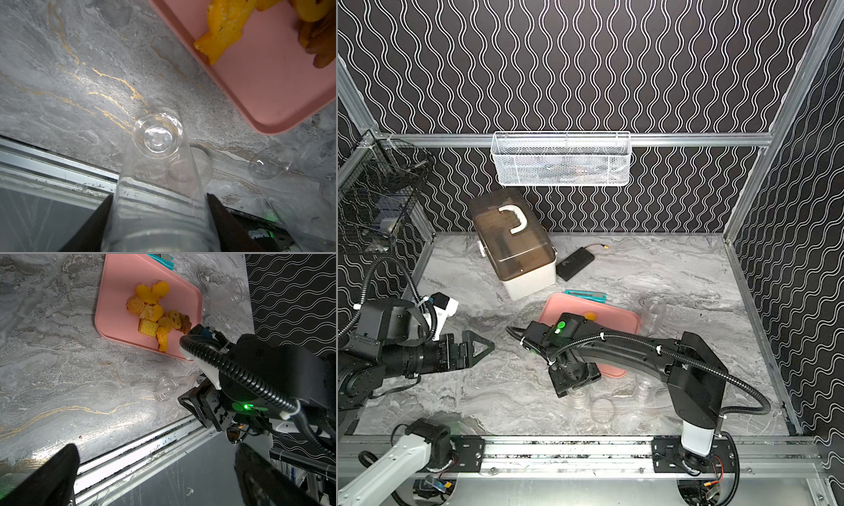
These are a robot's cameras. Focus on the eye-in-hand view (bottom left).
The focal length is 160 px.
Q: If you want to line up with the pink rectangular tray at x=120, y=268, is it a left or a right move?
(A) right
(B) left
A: (B) left
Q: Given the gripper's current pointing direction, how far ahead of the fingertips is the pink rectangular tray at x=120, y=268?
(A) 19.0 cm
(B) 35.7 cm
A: (B) 35.7 cm
